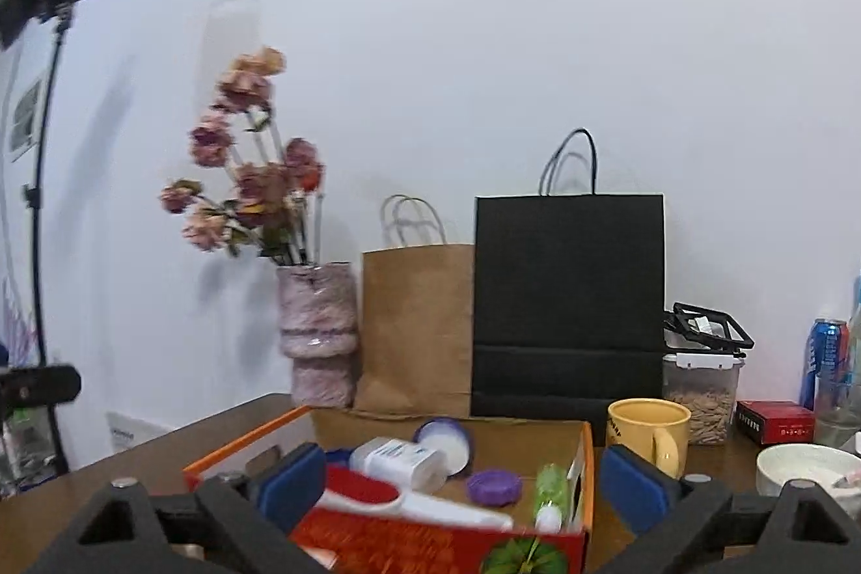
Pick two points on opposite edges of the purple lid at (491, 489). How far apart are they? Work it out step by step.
Real size ≈ 5.4 cm
Opposite edges: (466, 489), (522, 489)
Size in pixels = 522 - 466 = 56 px
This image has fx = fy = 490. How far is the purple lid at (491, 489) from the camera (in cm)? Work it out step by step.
Depth = focal length * real size / size in pixels = 490 * 5.4 / 56 = 47.2 cm
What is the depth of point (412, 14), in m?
0.712
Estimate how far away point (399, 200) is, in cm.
77.1
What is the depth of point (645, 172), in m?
0.645
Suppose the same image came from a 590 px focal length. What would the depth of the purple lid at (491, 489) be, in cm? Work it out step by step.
Depth = focal length * real size / size in pixels = 590 * 5.4 / 56 = 56.9 cm
